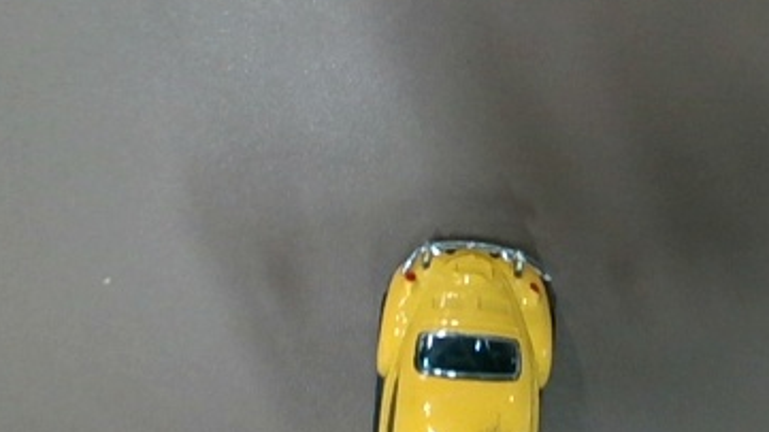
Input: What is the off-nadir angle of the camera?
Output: approx. 12°
